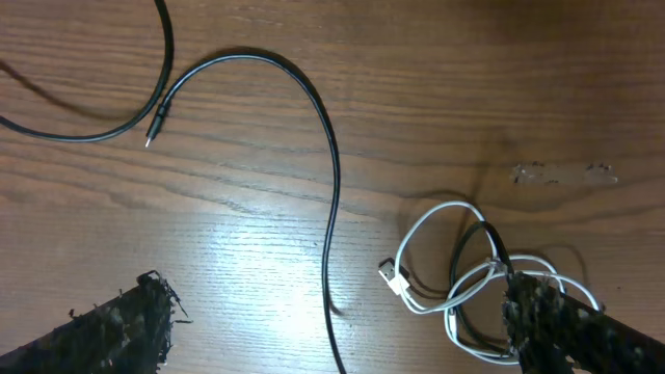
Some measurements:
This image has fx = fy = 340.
The camera is separated from pixel x=24, y=168 by 254 mm.
Measured from the camera, pixel x=79, y=258 is 275 mm away.
Relative to the camera, pixel x=508, y=235 sits at a depth of 267 mm.
The segment joining pixel x=508, y=235 and pixel x=223, y=293 has a length of 238 mm.
The distance from pixel x=79, y=258 to pixel x=219, y=217 is 126 mm.
The estimated depth of pixel x=219, y=217 from the camera is 265 mm.
